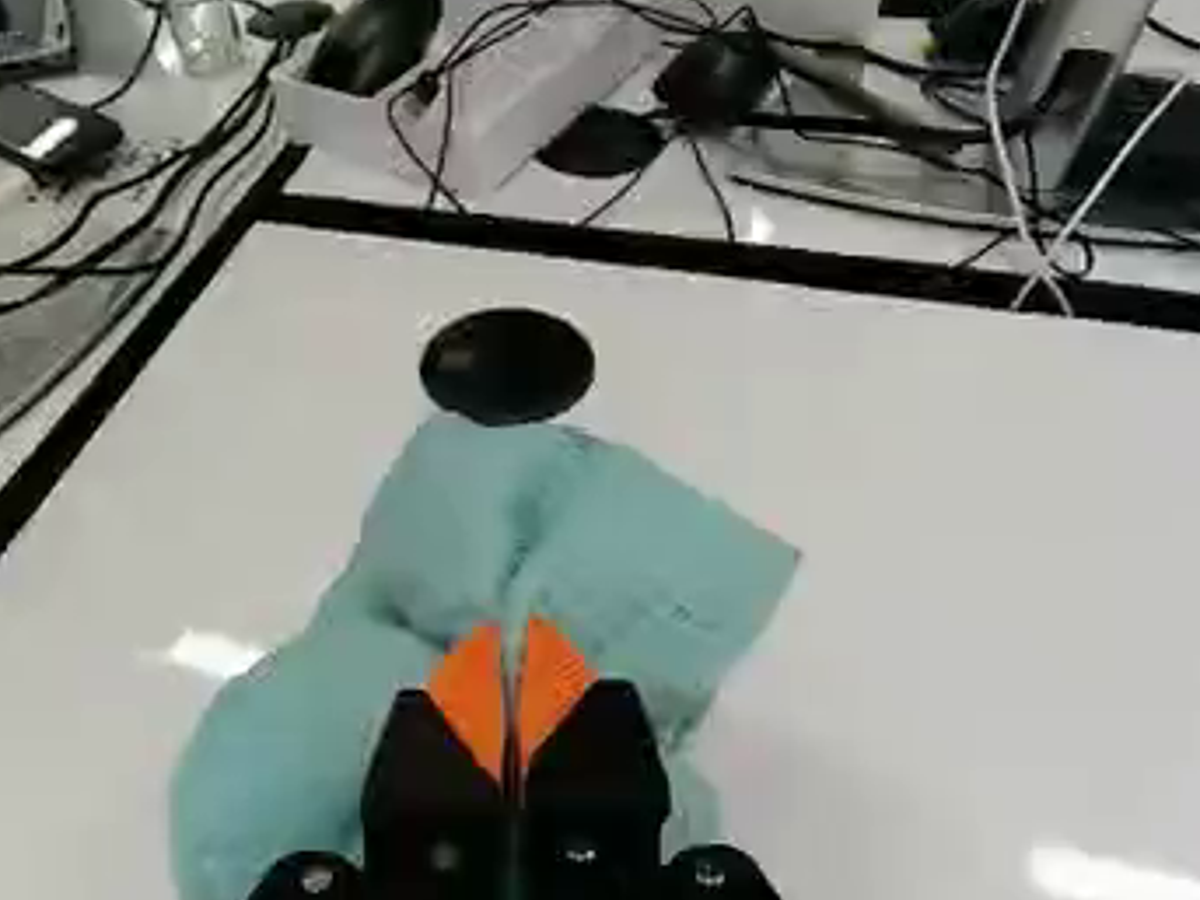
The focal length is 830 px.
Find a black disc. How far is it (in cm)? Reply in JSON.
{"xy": [509, 369], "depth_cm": 41.4}
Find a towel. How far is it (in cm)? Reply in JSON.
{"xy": [666, 562], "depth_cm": 20.9}
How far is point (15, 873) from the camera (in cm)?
26.9
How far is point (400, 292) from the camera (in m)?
0.457
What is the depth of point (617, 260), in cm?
48.4
